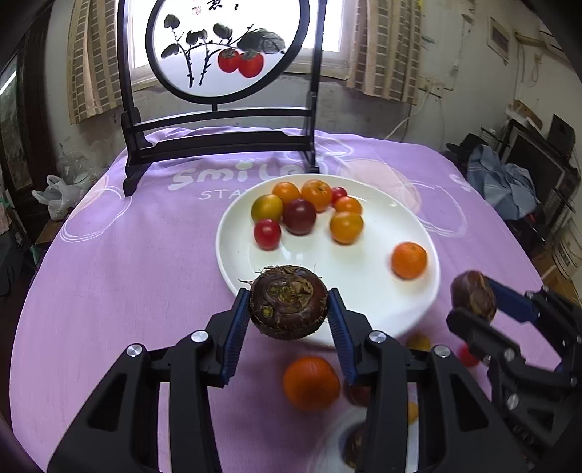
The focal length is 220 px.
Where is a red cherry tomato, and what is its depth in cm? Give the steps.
Location: (267, 230)
Edges: (267, 219), (267, 250)
Size in pixels = 250 − 219 = 31 px
Physical size ≈ 3.3 cm
Depth = focal length × physical size ÷ size in pixels = 220 × 3.3 ÷ 31 = 23.4 cm
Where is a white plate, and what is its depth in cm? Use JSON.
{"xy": [393, 304], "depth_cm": 20.7}
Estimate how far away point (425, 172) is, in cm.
41.6
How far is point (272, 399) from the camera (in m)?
0.148
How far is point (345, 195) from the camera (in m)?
0.305
